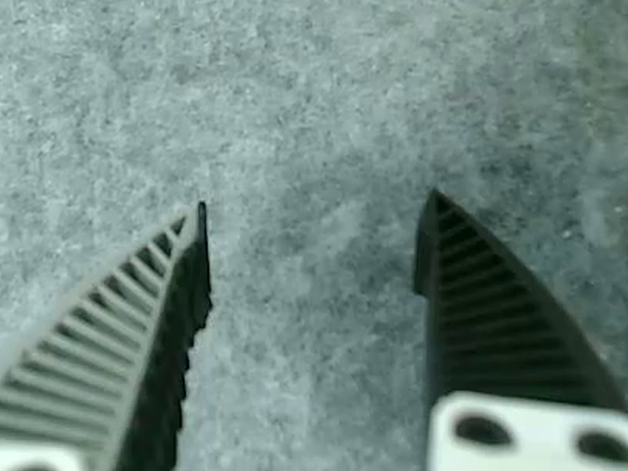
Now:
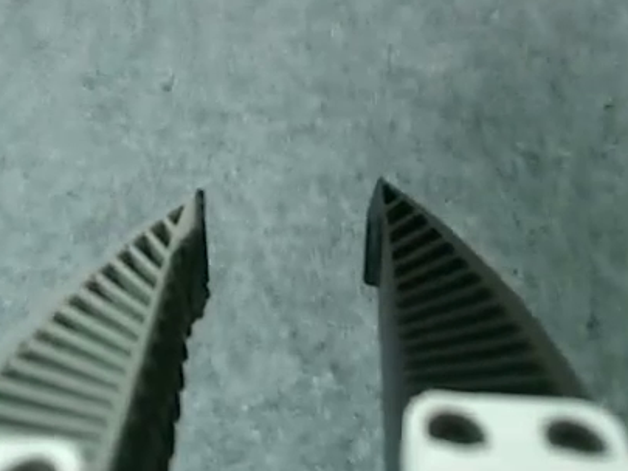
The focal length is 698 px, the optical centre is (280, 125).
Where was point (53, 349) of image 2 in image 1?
on the gripper
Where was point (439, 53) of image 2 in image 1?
out of view
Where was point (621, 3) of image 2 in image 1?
out of view
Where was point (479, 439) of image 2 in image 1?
on the gripper
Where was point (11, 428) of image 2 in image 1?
on the gripper
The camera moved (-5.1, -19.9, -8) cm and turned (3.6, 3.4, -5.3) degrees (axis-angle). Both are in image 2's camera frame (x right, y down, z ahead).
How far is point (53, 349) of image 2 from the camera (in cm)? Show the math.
Match in image 1: it moves with the camera, so can't triangulate
Estimated depth ≈ 9.2 cm
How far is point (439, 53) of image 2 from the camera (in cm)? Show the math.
Match in image 1: out of view, so can't triangulate
Estimated depth ≈ 31.3 cm
